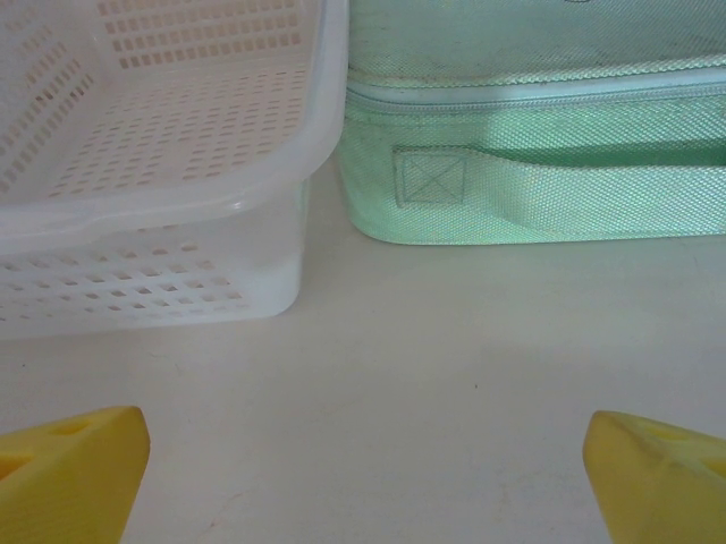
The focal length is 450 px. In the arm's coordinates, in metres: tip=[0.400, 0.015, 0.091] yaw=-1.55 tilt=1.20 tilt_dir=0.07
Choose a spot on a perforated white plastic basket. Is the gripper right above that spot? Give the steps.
Perforated white plastic basket: at (167, 125)
Where the gripper would land: (391, 521)
Error right in the image: about -0.160 m
Error up in the image: about 0.265 m
Image right, in the arm's axes = (cos(yaw), sin(yaw)) = (cos(-1.55), sin(-1.55)) = (0.021, -1.000)
Image up, in the arm's axes = (-sin(yaw), cos(yaw)) = (1.000, 0.021)
Move = error right * image right + error up * image up = -0.160 * (0.021, -1.000) + 0.265 * (1.000, 0.021) = (0.262, 0.166) m
Goal = tip + move = (0.400, 0.015) + (0.262, 0.166) = (0.662, 0.181) m
Distance to move = sqrt(0.262^2 + 0.166^2) = 0.310 m
Lined up (within 0.02 m)? 0.310 >= 0.02, so no
